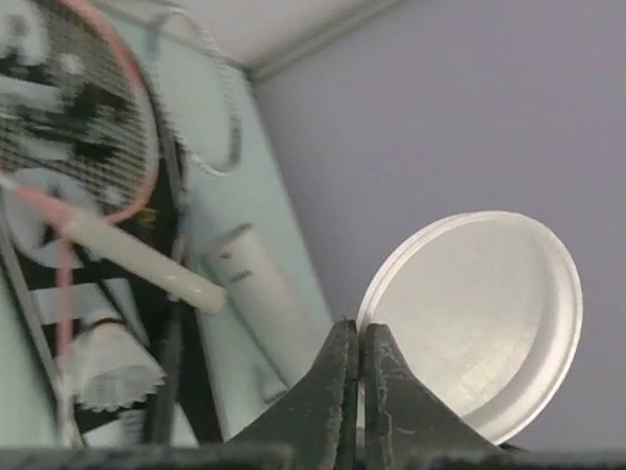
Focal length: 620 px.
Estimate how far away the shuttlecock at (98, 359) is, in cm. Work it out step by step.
Actual size ≈ 7.0 cm
Edge pixels: (79, 337), (135, 402)
Apparent size = √((135 − 79)² + (402 − 337)²) = 86 px
Distance from the camera = focal length × actual size / apparent size = 620 × 7.0 / 86 = 50.5 cm
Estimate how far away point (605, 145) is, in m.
0.863
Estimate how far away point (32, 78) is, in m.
0.549
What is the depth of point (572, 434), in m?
0.891
